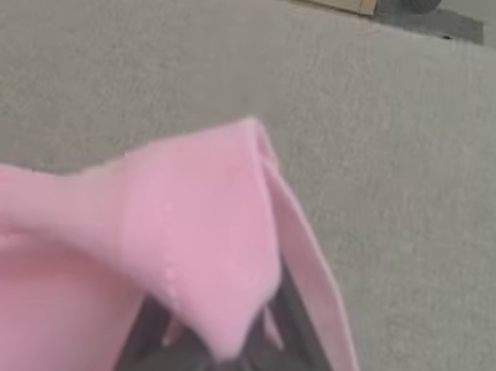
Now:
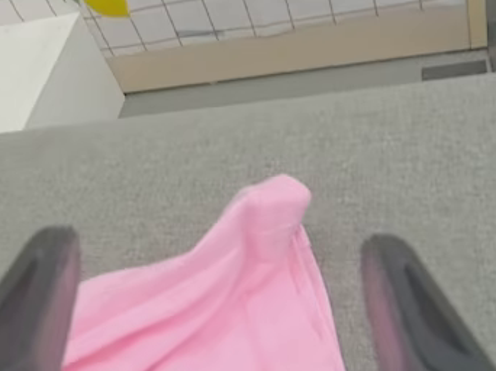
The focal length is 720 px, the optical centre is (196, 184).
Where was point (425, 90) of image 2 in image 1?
[332, 17]
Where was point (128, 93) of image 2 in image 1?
out of view
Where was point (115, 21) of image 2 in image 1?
out of view
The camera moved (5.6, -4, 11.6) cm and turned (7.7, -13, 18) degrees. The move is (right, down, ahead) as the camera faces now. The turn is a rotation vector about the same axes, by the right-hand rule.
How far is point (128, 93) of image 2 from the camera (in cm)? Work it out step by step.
Match in image 1: out of view, so can't triangulate
Estimated depth: about 98.2 cm
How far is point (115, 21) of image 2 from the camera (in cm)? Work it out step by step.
Match in image 1: out of view, so can't triangulate
Estimated depth: about 88.2 cm
